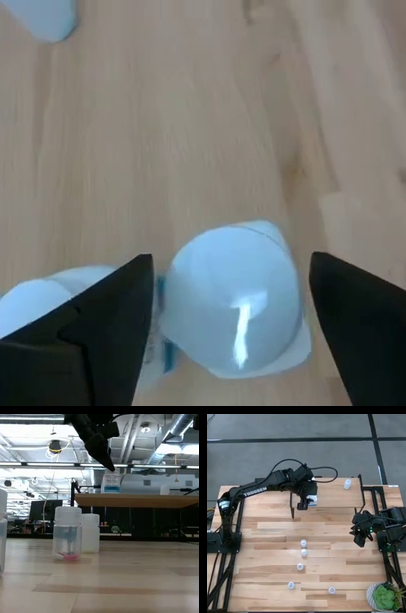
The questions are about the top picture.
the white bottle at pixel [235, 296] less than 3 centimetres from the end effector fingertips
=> Yes.
